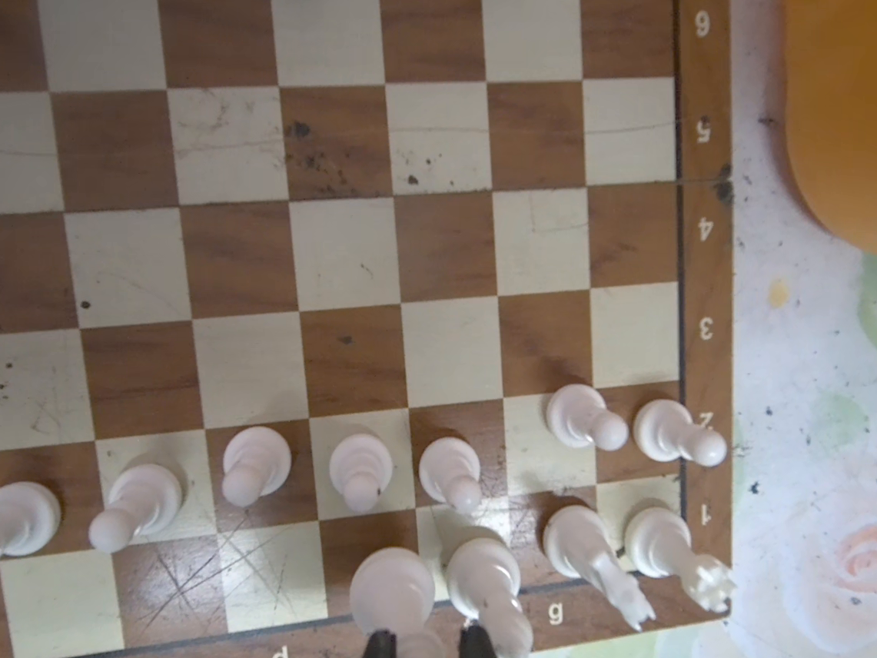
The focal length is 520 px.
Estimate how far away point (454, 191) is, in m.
0.13
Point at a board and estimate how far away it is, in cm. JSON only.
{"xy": [237, 258], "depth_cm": 12.7}
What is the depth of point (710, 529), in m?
0.15
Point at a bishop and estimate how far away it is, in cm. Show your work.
Location: (484, 577)
Edges: (474, 539), (500, 656)
Span in pixels = sqrt((500 - 474)^2 + (656 - 539)^2) = 120 px
True span: about 3.0 cm
Depth = focal length * true span / span in pixels = 520 * 3.0 / 120 = 13.0 cm
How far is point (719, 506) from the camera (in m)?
0.15
